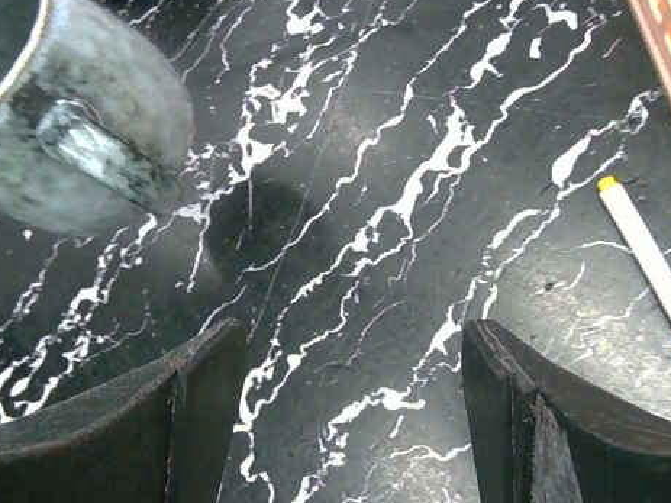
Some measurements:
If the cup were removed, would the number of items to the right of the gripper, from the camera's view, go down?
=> No.
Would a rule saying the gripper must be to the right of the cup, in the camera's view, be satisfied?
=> Yes.
